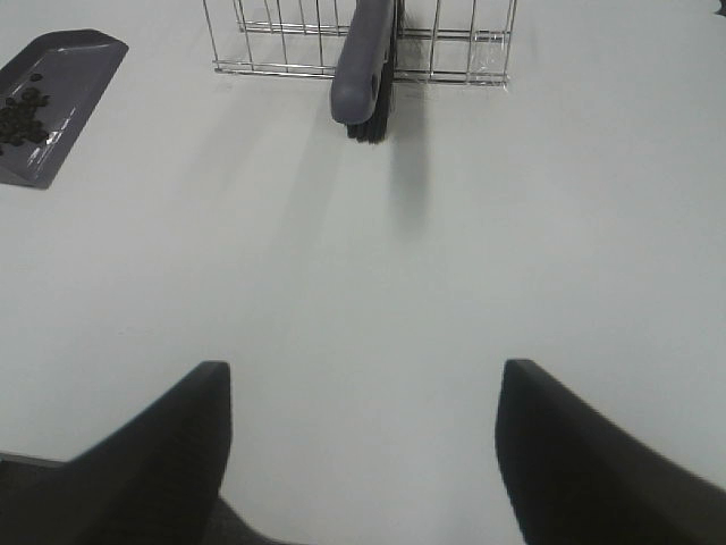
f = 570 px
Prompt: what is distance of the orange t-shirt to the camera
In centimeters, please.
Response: not in frame

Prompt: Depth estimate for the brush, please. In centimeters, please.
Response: 36.2

